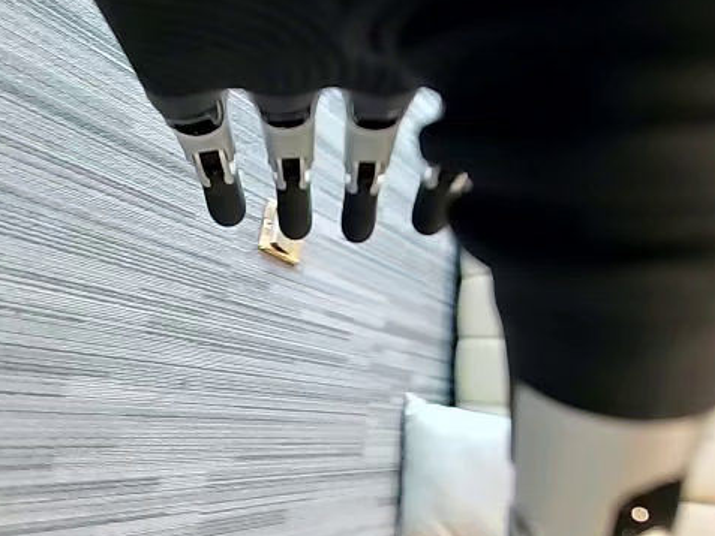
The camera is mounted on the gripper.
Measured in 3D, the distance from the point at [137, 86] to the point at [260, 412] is 0.539 m.
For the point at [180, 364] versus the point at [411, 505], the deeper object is the point at [411, 505].
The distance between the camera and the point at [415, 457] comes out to 1.183 m.
